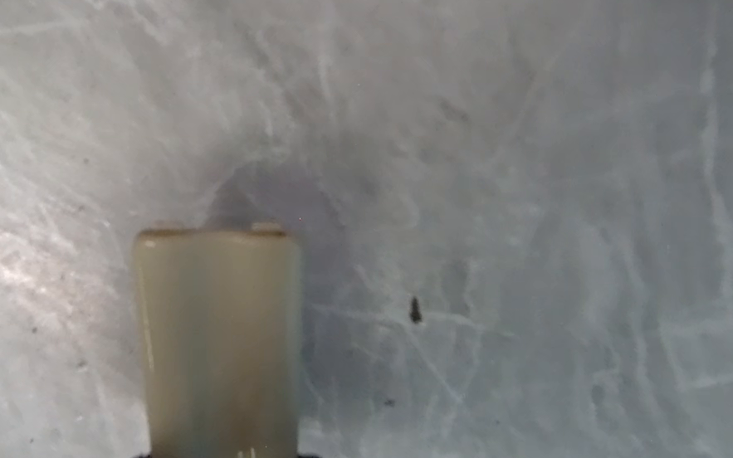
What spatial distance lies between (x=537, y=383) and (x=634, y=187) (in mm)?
39

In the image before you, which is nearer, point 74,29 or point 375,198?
point 74,29

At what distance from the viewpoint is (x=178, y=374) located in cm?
8.1

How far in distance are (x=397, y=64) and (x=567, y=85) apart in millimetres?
29

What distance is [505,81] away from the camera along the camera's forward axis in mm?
97

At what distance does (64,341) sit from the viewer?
95 mm

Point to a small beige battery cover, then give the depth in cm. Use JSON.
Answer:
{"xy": [216, 357], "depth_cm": 8.1}

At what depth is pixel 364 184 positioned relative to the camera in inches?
3.84

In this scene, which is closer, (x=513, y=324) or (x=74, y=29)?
(x=74, y=29)

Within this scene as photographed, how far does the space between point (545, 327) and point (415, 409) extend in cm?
2.8

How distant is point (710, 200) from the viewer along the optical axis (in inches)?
4.47

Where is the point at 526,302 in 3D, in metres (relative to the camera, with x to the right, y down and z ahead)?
(0.027, 0.012, 0.113)

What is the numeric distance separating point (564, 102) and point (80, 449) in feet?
0.348

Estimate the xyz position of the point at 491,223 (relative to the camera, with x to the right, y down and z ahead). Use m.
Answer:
(0.020, -0.002, 0.106)

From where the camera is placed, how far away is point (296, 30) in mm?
85

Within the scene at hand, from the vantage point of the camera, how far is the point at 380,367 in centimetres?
11.2

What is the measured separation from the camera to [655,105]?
10.4 centimetres

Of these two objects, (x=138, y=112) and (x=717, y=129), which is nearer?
(x=138, y=112)
